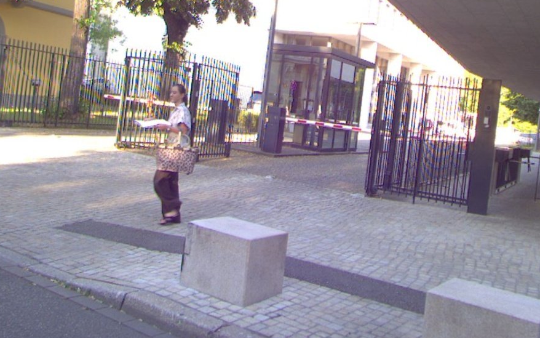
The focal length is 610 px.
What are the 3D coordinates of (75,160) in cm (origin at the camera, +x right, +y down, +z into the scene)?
(-363, -17, 1155)

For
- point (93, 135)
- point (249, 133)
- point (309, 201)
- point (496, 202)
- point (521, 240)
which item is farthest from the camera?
point (249, 133)

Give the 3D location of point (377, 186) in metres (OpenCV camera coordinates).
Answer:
(2.27, 0.33, 12.72)

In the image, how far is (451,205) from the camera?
10623mm

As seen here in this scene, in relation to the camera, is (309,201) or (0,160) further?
(0,160)

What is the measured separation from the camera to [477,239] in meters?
7.74

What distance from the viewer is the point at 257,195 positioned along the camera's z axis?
9597 millimetres

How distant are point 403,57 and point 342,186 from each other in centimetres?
5715

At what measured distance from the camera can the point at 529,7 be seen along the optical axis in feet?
25.5

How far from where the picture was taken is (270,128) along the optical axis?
1559 cm

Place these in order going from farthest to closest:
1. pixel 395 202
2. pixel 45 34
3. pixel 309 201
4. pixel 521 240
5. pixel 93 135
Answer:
pixel 45 34 → pixel 93 135 → pixel 395 202 → pixel 309 201 → pixel 521 240

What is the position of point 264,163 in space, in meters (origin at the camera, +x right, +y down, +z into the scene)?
(-0.10, -0.15, 14.23)

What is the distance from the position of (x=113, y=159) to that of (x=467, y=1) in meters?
7.48

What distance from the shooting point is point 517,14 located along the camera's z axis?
839 cm

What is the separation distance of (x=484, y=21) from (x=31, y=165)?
25.7 feet

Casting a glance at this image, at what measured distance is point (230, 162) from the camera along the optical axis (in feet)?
44.8

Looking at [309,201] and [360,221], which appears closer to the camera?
[360,221]

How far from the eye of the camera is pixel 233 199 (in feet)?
29.8

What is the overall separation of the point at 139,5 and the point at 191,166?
1589 cm

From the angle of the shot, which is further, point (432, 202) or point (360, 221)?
point (432, 202)

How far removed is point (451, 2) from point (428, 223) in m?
2.97

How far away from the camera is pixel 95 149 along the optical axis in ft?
43.2

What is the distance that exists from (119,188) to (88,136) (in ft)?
26.3
